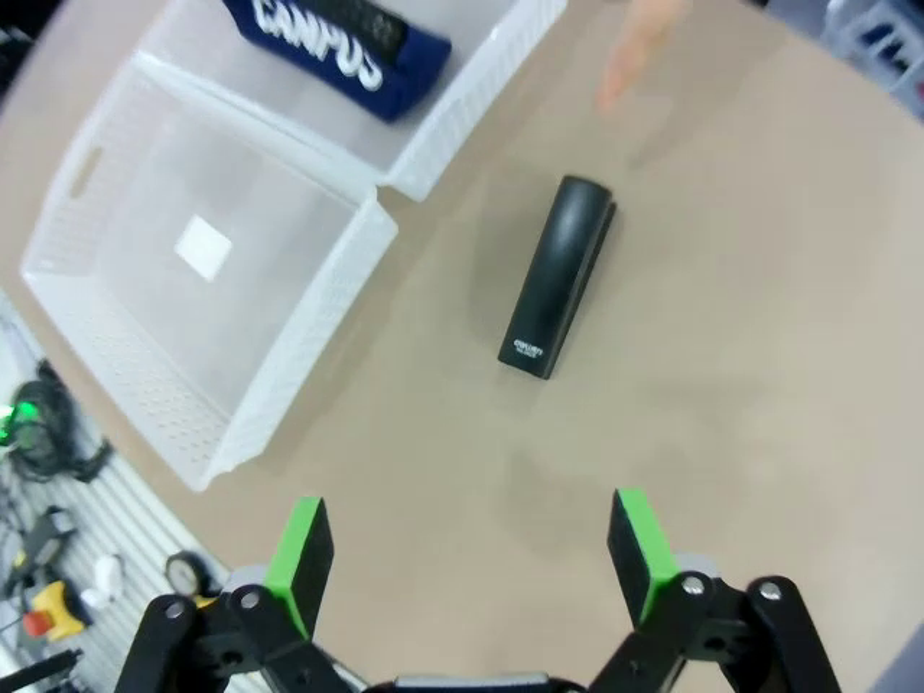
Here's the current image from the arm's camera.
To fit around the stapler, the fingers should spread 32mm.
